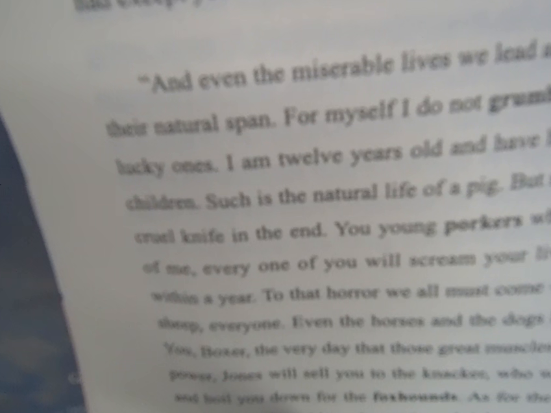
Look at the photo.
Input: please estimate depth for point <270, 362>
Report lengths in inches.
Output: 3.5
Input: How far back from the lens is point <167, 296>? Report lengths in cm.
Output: 8.4
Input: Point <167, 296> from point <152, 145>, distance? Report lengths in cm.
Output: 2.9
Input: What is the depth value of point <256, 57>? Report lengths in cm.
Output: 6.6
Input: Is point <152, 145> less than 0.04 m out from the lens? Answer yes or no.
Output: No
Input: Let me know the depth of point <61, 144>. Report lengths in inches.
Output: 2.8
